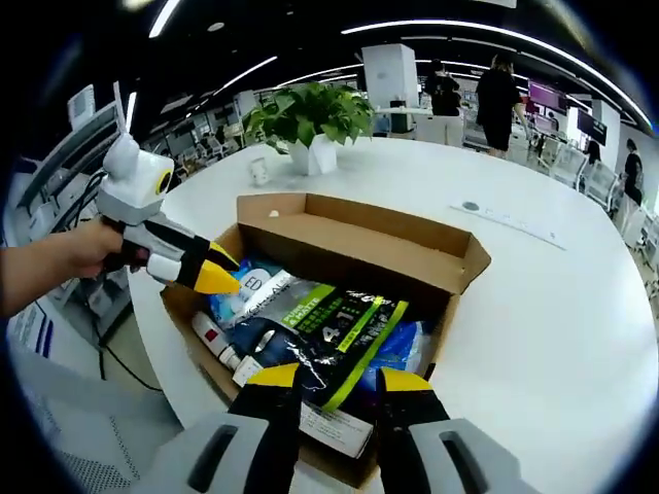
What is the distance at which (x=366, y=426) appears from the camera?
0.370 ft

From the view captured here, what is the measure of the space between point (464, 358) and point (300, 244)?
21.6 cm

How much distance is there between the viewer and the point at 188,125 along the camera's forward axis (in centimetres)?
413.2

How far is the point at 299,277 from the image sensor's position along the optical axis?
0.855 ft

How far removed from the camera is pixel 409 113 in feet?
8.095

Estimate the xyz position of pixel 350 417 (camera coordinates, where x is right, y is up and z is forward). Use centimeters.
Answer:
(0.8, -10.0, 11.9)

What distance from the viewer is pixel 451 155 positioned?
673 millimetres

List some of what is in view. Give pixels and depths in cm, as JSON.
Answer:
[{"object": "open cardboard shoe box", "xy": [360, 232], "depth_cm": 32.4}, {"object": "blue pack", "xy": [247, 284], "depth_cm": 27.4}, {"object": "potted plant", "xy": [310, 125], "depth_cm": 44.5}, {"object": "small paper cup", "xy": [256, 170], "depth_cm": 61.7}, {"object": "flat power strip", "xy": [510, 221], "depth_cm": 34.5}, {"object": "red-and-white tube", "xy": [211, 337], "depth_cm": 21.5}]

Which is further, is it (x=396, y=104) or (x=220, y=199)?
(x=396, y=104)

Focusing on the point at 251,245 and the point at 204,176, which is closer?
the point at 251,245

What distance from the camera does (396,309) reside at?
178mm

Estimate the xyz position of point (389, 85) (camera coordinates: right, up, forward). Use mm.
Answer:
(1212, 4272, 3761)

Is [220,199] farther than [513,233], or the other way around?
[220,199]

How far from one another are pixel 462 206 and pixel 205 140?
6284mm

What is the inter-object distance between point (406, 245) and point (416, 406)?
246mm

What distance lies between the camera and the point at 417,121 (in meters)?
2.407

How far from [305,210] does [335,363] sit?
0.314m

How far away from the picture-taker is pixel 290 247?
9.50 inches
